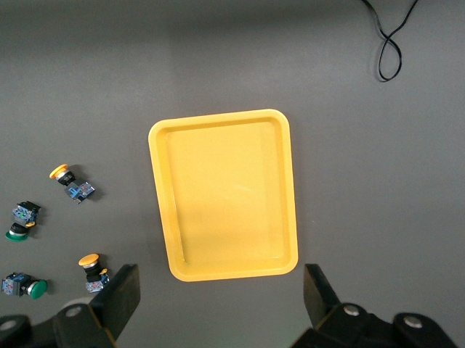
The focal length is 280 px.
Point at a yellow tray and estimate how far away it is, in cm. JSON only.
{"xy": [223, 164], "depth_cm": 56.3}
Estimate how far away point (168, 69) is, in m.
0.534
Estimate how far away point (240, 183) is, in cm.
57.0
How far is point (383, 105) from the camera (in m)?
0.531
